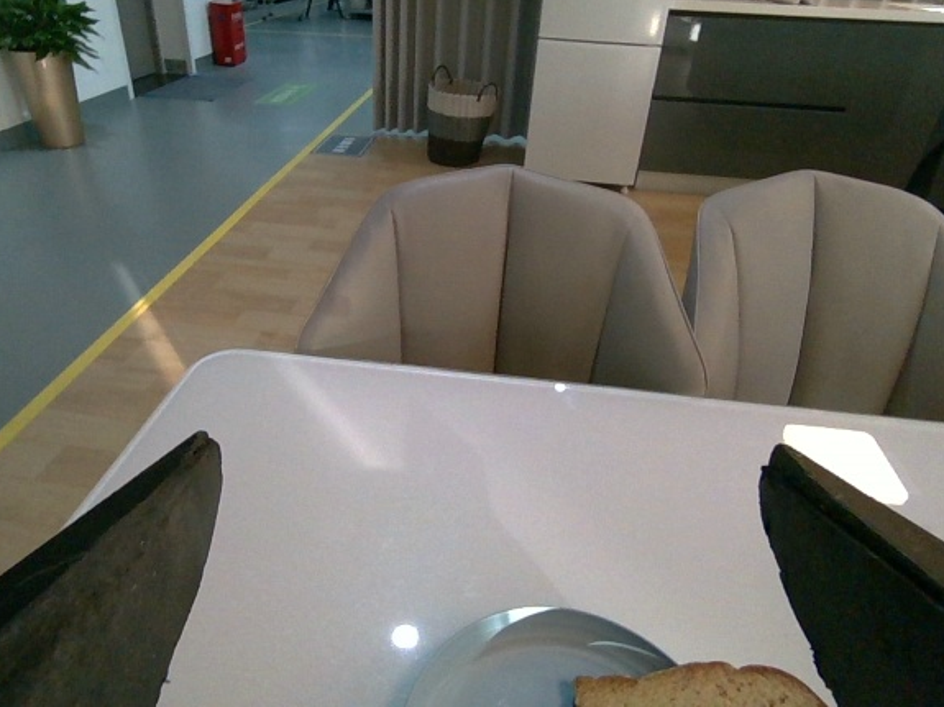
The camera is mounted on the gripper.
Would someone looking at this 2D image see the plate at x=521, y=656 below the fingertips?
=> yes
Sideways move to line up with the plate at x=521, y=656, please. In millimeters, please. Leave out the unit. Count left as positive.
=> -54
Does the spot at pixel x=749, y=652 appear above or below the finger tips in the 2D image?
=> below
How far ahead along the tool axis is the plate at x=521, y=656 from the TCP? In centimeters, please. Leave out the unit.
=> 19.0
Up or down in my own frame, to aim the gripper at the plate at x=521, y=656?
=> down
